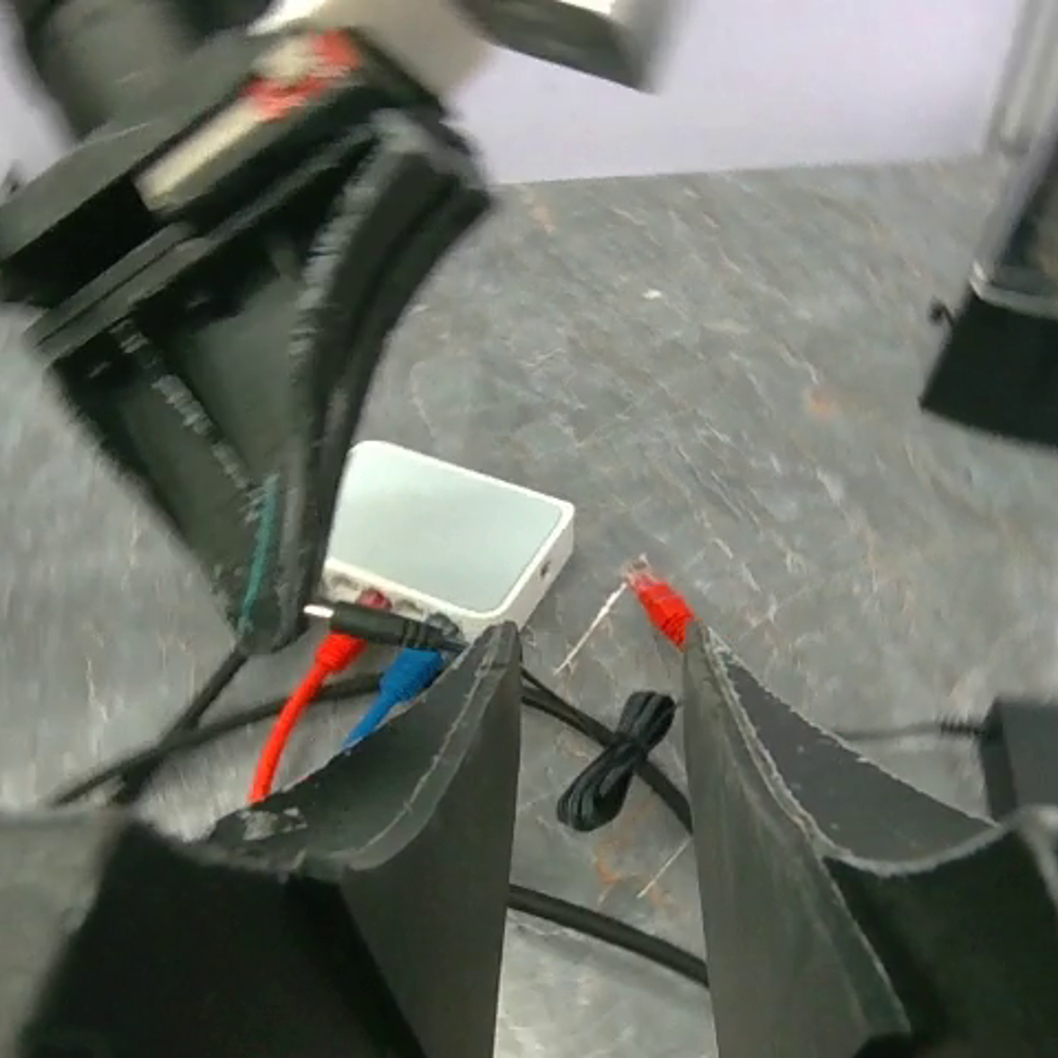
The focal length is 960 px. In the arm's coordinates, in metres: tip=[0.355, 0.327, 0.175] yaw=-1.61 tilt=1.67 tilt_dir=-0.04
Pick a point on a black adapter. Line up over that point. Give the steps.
Black adapter: pixel (1048, 750)
Going straight down, the gripper lands at: (577, 1014)
Offset right in the picture ≈ 0.149 m
Offset up in the picture ≈ 0.073 m
Picture right, in the arm's axes = (cos(yaw), sin(yaw)) = (cos(-1.61), sin(-1.61)) = (-0.039, -0.999)
Picture up, in the arm's axes = (-sin(yaw), cos(yaw)) = (0.999, -0.039)
Move = offset right × picture right + offset up × picture up = 0.149 × (-0.039, -0.999) + 0.073 × (0.999, -0.039) = (0.067, -0.152) m
New position = tip + move = (0.355, 0.327) + (0.067, -0.152) = (0.422, 0.175) m
Length of the move = √(0.067² + (-0.152)²) = 0.166 m
Already lined up (within 0.02 m)? 0.166 ≥ 0.02, so no
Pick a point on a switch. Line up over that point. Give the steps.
Switch: pixel (452, 530)
Going straight down, the gripper lands at: (577, 1014)
Offset right in the picture ≈ -0.053 m
Offset up in the picture ≈ 0.169 m
Picture right, in the arm's axes = (cos(yaw), sin(yaw)) = (cos(-1.61), sin(-1.61)) = (-0.039, -0.999)
Picture up, in the arm's axes = (-sin(yaw), cos(yaw)) = (0.999, -0.039)
Move = offset right × picture right + offset up × picture up = -0.053 × (-0.039, -0.999) + 0.169 × (0.999, -0.039) = (0.171, 0.046) m
New position = tip + move = (0.355, 0.327) + (0.171, 0.046) = (0.526, 0.373) m
Length of the move = √(0.171² + 0.046²) = 0.177 m
Already lined up (within 0.02 m)? 0.177 ≥ 0.02, so no
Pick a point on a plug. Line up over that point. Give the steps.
Plug: pixel (382, 624)
Going straight down, the gripper lands at: (577, 1014)
Offset right in the picture ≈ -0.072 m
Offset up in the picture ≈ 0.119 m
Picture right, in the arm's axes = (cos(yaw), sin(yaw)) = (cos(-1.61), sin(-1.61)) = (-0.039, -0.999)
Picture up, in the arm's axes = (-sin(yaw), cos(yaw)) = (0.999, -0.039)
Move = offset right × picture right + offset up × picture up = -0.072 × (-0.039, -0.999) + 0.119 × (0.999, -0.039) = (0.122, 0.067) m
New position = tip + move = (0.355, 0.327) + (0.122, 0.067) = (0.477, 0.394) m
Length of the move = √(0.122² + 0.067²) = 0.139 m
Already lined up (within 0.02 m)? 0.139 ≥ 0.02, so no
